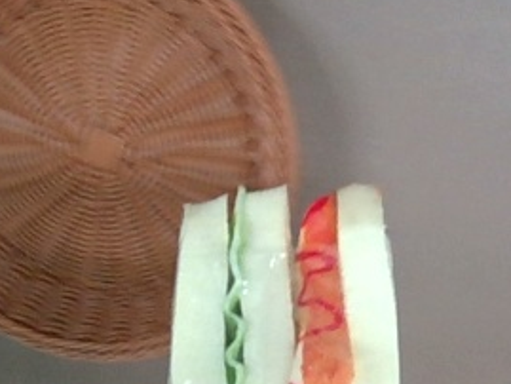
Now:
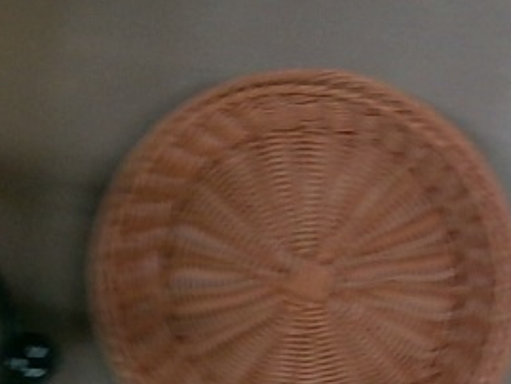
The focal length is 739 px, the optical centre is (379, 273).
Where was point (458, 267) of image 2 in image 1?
[250, 131]
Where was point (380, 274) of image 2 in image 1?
[173, 141]
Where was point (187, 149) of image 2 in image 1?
out of view
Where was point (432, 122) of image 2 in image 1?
out of view
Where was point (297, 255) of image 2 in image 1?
[89, 125]
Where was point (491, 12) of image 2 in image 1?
out of view
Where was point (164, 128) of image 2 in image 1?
out of view
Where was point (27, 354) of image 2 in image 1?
out of view
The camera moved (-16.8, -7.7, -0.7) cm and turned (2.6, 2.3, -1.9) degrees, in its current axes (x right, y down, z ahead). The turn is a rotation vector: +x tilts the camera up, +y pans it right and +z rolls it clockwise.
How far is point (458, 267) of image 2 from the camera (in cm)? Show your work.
Same point in image 1: (250, 131)
Lens distortion: small
Corrected for the turn = (250, 131) rotated by (-2.6, -2.3, 1.9) degrees = (225, 160)
Parallax in x = 225 - 458 = -233 px
Pixels from centre = 225 - 379 = -154 px
Depth = (focal length · move right - pixels from centre · move ahead) / parallax = (739 · (-16.8) - (-154) · (-0.7)) / (-233) = (-12415.2 - 107.8) / (-233) = -12523 / (-233) = 53.7 cm
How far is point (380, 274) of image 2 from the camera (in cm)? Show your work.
Same point in image 1: (173, 141)
Lens distortion: small
Corrected for the turn = (173, 141) rotated by (-2.6, -2.3, 1.9) degrees = (146, 167)
Parallax in x = 146 - 380 = -234 px
Pixels from centre = 146 - 379 = -233 px
Depth = (focal length · move right - pixels from centre · move ahead) / parallax = (739 · (-16.8) - (-233) · (-0.7)) / (-234) = (-12415.2 - 163.1) / (-234) = -12578.3 / (-234) = 53.8 cm
